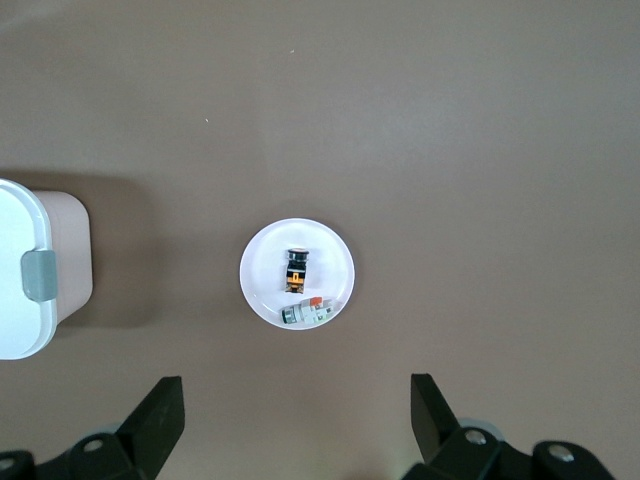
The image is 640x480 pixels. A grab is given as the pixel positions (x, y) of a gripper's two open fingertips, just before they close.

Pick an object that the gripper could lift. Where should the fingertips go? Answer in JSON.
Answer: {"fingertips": [[281, 269], [312, 271]]}

